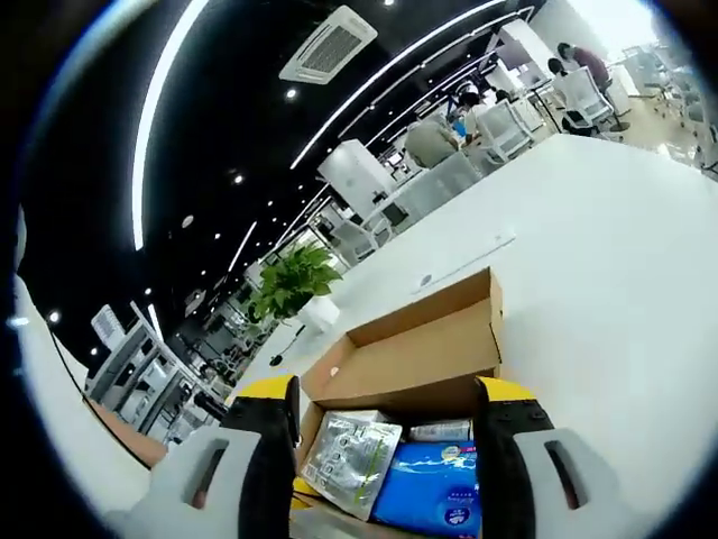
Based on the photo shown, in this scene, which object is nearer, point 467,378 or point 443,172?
point 467,378

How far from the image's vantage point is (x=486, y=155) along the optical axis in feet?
7.141

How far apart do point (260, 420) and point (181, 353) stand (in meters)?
2.804

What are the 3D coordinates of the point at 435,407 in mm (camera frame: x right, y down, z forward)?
(63, 143, 220)

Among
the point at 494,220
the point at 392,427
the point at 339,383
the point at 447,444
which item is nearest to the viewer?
the point at 447,444

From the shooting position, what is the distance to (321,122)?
11.396ft

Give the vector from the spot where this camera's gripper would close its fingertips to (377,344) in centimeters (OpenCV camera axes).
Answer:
(-1.0, 6.9, 27.9)

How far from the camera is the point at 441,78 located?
4.246 m

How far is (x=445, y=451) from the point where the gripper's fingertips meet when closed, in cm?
11.6

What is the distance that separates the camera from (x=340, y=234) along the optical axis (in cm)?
284.0

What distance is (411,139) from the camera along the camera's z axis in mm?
2364

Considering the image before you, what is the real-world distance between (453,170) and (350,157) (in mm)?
4371

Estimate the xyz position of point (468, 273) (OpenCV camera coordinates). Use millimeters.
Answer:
(195, -1, 481)

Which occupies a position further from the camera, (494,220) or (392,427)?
(494,220)

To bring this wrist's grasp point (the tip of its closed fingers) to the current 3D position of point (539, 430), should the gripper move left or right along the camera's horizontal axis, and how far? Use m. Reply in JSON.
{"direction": "right", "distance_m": 0.045}

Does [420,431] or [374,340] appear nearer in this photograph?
[420,431]

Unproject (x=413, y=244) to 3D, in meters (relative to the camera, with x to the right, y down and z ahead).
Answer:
(0.143, -0.117, 0.919)

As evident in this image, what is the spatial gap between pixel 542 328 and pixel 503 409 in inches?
9.36

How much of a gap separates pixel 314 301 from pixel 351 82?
12.334 feet

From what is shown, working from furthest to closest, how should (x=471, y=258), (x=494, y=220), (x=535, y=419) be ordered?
(x=494, y=220) → (x=471, y=258) → (x=535, y=419)

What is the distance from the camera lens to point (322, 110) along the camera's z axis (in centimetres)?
313.2

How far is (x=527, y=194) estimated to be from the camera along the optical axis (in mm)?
520

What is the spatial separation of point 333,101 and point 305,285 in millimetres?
3724

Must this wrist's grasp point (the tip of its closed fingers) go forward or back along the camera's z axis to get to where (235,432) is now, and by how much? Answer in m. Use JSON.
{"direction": "back", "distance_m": 0.074}

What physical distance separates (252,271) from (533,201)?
19.075ft

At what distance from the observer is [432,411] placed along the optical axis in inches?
8.93

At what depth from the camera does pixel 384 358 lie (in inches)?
13.34
